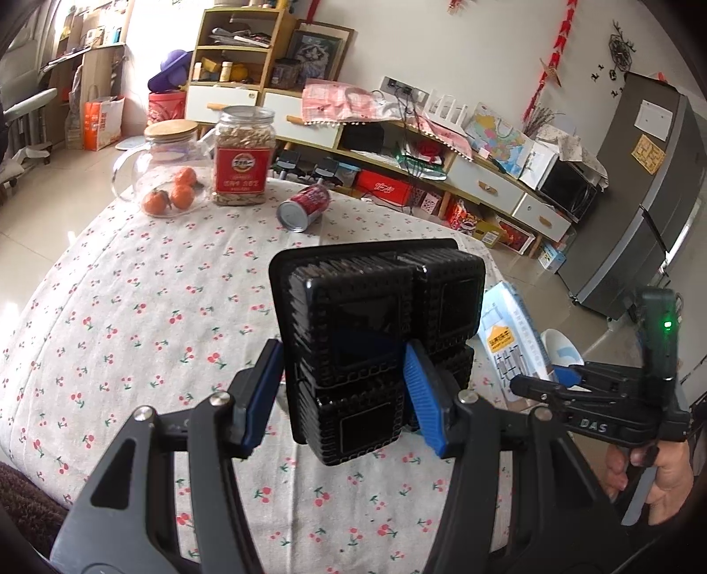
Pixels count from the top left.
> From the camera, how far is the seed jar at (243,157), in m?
About 0.349 m from the camera.
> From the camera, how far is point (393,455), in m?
Point (393,455) sits about 0.206 m away.
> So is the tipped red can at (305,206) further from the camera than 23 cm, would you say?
yes
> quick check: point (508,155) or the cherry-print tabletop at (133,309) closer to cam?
The cherry-print tabletop at (133,309) sits closer.
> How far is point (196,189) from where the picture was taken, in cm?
Its depth is about 39.9 cm.
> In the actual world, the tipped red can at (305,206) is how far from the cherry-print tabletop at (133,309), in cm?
I'd say 25.7 cm.
